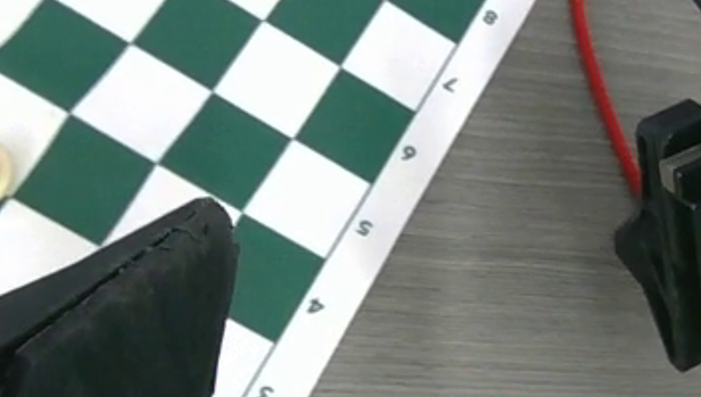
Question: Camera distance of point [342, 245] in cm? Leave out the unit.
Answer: 35

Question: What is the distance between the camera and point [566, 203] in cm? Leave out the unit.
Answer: 37

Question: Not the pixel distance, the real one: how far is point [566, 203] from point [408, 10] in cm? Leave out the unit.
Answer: 11

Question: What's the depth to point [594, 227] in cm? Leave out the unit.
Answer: 37

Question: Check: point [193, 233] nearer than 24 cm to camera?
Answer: Yes.

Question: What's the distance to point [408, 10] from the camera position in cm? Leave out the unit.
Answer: 37

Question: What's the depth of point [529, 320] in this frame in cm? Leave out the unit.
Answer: 35

